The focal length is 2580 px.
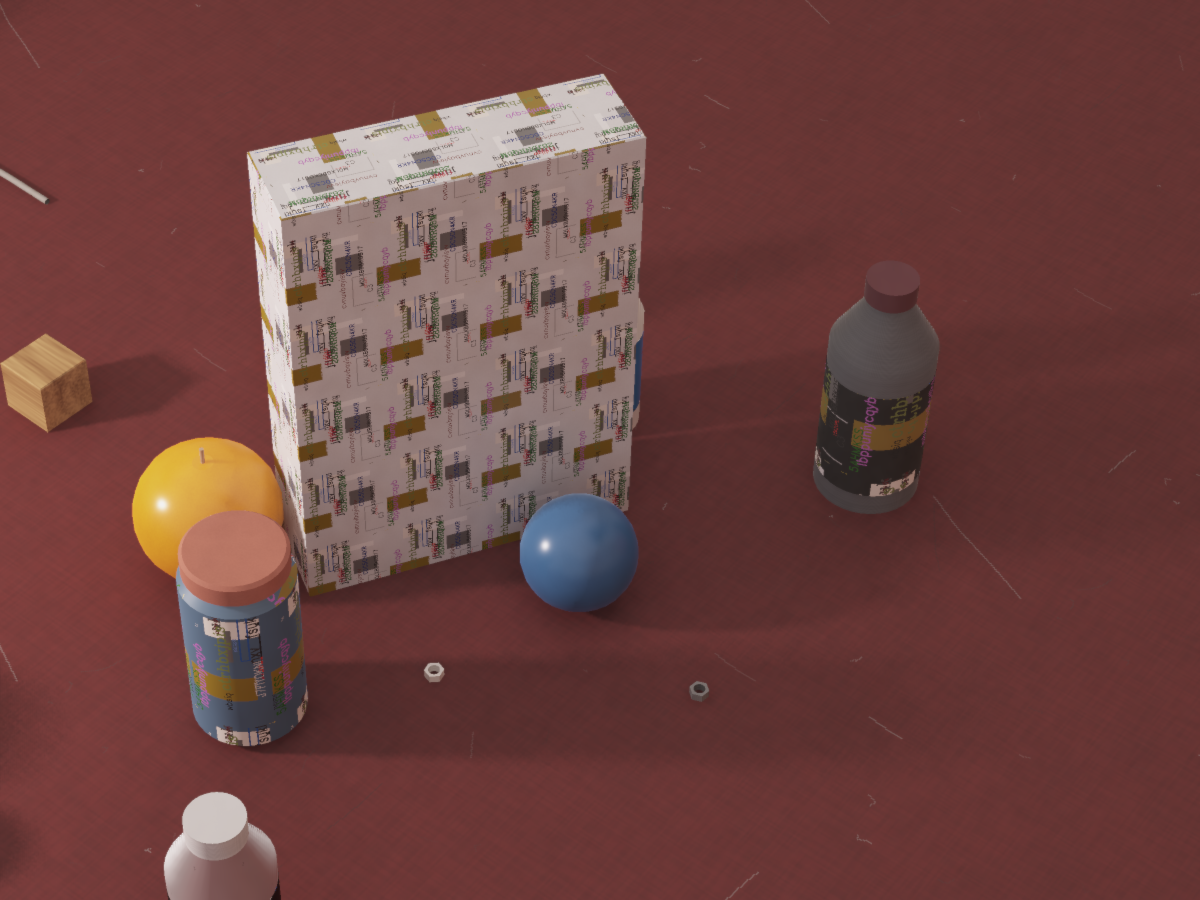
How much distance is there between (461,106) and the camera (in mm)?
1338

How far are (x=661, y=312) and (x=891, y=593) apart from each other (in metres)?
0.270

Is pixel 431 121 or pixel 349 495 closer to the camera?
pixel 431 121

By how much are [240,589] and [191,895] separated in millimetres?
163

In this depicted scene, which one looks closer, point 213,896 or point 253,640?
point 213,896

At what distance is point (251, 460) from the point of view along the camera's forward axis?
1441mm

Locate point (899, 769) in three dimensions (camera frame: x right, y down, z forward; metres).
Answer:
(0.161, 0.172, 1.386)

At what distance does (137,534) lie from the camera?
56.82 inches

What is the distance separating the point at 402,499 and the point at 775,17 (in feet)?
1.989

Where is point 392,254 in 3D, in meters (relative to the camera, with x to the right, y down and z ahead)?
(-0.105, -0.099, 1.312)

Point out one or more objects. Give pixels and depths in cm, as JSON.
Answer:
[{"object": "bottle", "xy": [876, 395], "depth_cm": 145.5}, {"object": "block", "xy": [46, 382], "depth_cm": 153.1}]

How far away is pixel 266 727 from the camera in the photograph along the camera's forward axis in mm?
1371

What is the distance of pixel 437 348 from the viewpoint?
1.369m

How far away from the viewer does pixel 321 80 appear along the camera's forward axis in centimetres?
180.9

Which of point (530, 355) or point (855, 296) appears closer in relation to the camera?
point (530, 355)

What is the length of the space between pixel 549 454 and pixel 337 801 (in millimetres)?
235

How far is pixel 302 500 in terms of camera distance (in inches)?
55.42

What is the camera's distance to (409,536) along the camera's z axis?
146.0 centimetres
